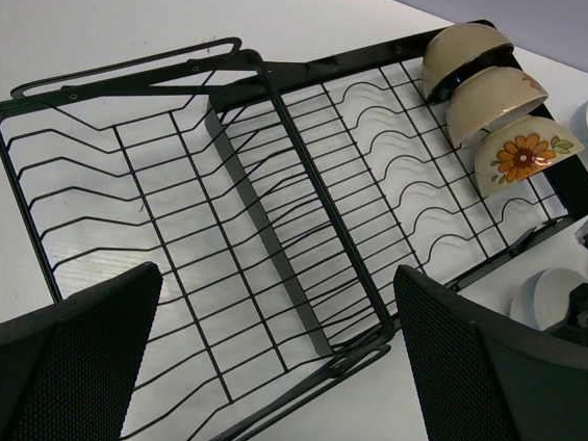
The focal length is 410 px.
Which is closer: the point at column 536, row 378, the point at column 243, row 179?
point at column 536, row 378

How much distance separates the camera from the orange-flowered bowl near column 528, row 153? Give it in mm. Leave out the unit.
437

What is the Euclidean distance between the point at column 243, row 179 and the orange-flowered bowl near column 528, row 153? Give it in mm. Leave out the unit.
306

